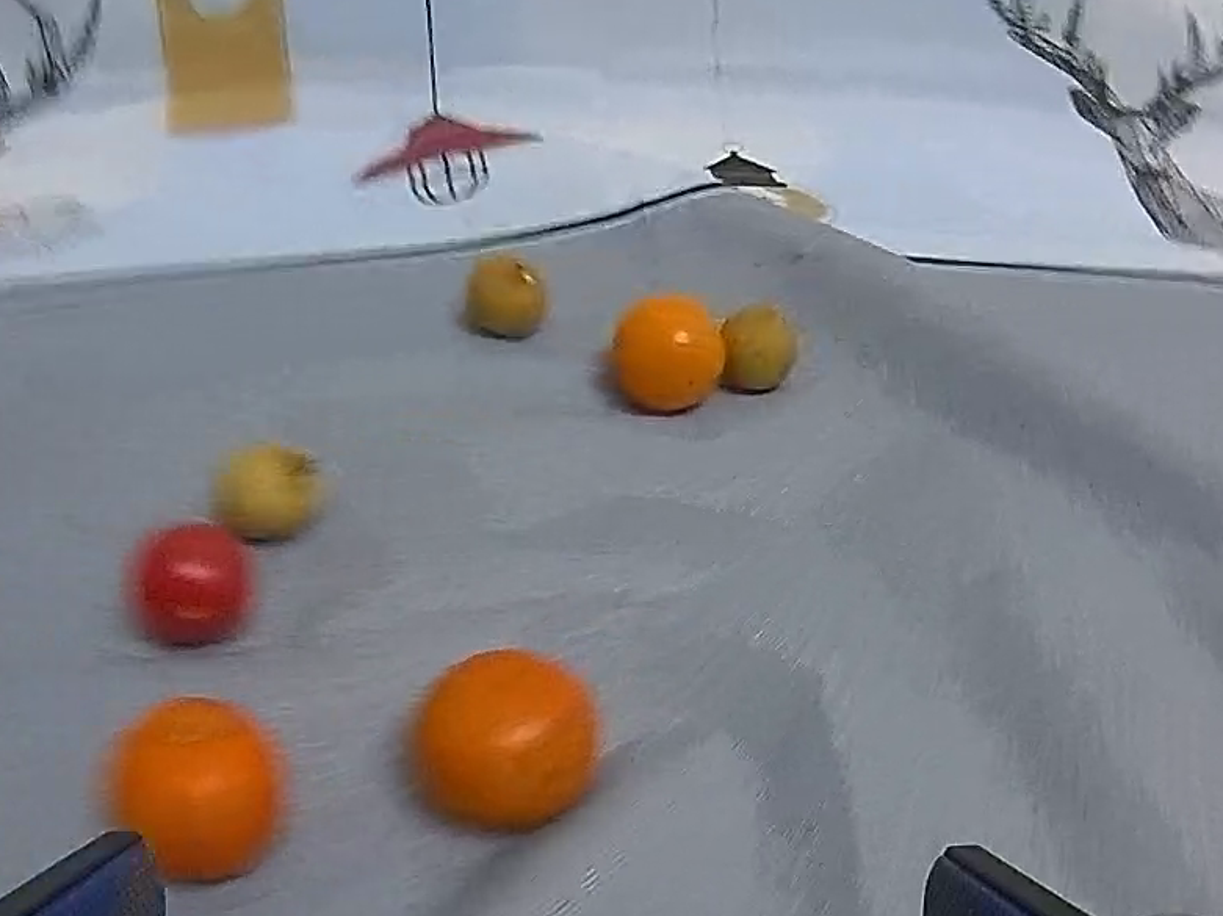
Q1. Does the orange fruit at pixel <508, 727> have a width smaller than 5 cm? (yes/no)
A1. Yes.

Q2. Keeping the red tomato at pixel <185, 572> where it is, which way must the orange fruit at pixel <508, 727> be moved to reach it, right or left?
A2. left

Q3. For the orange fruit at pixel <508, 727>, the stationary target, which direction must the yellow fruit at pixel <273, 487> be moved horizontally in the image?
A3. right

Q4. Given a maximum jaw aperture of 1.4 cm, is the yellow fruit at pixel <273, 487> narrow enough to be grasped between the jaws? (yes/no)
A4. No.

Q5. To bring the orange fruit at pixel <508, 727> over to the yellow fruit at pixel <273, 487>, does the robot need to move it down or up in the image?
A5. up

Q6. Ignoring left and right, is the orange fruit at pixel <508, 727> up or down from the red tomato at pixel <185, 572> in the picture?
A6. down

